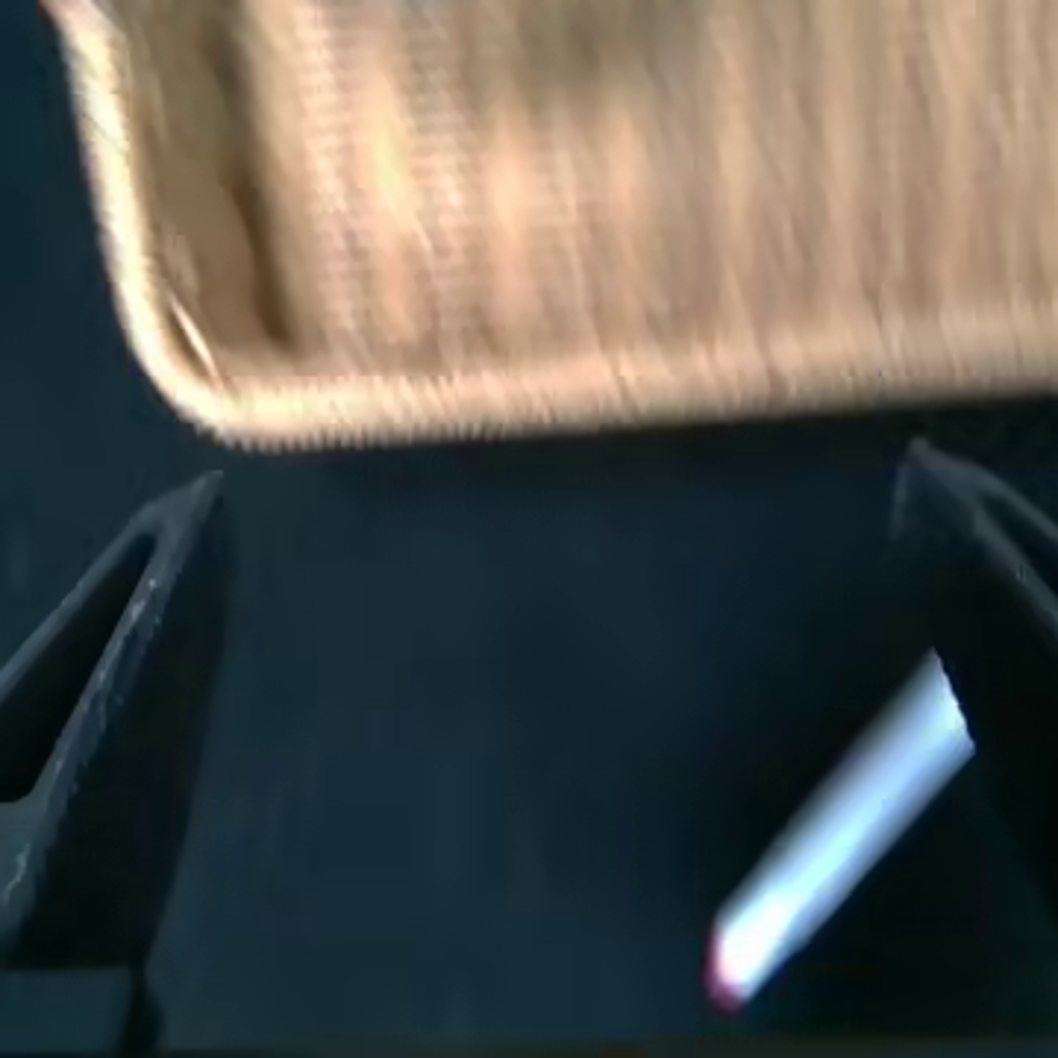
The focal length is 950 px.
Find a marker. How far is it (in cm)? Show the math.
Pixel: (841, 853)
Opposite edges: (802, 809), (872, 867)
Size in pixels = sqrt((872 - 802)^2 + (867 - 809)^2) = 91 px
Physical size: about 2.8 cm
Depth = focal length * physical size / size in pixels = 950 * 2.8 / 91 = 29.2 cm
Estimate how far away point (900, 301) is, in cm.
24.8
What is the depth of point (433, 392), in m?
0.199
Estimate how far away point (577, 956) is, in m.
0.296
